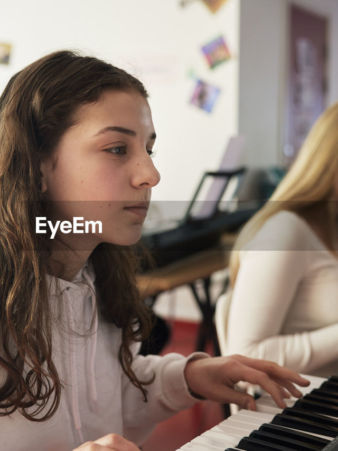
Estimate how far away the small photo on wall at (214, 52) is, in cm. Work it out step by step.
Endpoints: (210, 40), (222, 63)
Actual size ≈ 14.5 cm
Size in pixels = sqrt((222 - 210)^2 + (63 - 40)^2) = 26 px
Focal length ≈ 600 px
Depth = focal length * actual size / size in pixels = 600 * 14.5 / 26 = 334.6 cm
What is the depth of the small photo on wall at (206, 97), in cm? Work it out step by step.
Endpoints: (208, 83), (198, 108)
Actual size ≈ 15.5 cm
Size in pixels = sqrt((208 - 198)^2 + (108 - 83)^2) = 27 px
Depth = focal length * actual size / size in pixels = 600 * 15.5 / 27 = 344.4 cm
